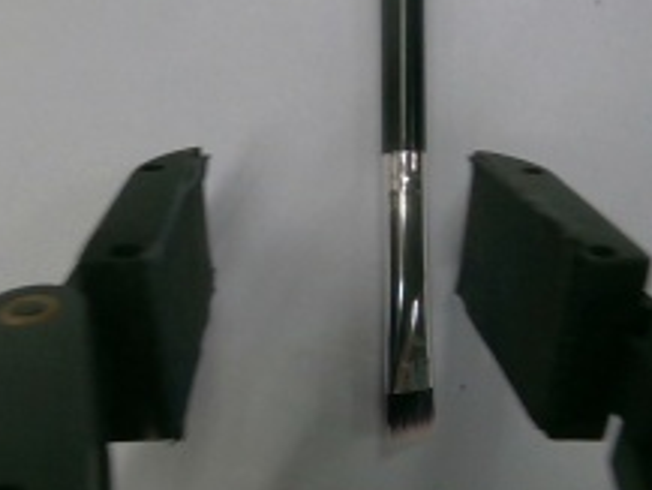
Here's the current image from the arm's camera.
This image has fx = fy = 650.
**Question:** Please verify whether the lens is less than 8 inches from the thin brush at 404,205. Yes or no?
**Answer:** Yes.

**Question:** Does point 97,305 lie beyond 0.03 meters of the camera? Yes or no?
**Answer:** Yes.

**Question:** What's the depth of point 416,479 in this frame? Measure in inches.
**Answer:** Around 4.5 inches.

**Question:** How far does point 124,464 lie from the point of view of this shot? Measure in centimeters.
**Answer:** Around 11.4 centimeters.

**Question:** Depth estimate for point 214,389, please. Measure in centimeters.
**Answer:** Around 11.5 centimeters.

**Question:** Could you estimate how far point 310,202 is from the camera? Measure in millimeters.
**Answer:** Around 115 millimeters.

